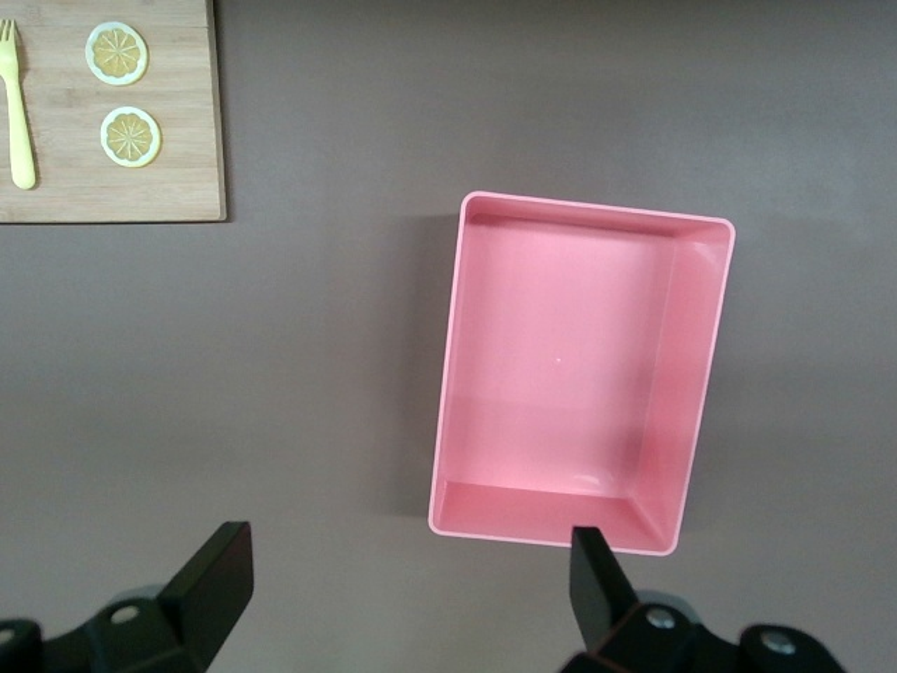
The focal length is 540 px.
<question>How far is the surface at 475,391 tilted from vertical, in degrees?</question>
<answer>89</answer>
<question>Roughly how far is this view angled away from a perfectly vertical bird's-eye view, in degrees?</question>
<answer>9</answer>
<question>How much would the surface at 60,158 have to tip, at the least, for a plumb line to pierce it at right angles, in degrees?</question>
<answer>2</answer>
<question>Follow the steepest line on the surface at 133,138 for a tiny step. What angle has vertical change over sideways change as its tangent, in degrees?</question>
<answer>0</answer>
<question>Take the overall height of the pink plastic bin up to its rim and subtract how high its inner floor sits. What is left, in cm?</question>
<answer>10</answer>
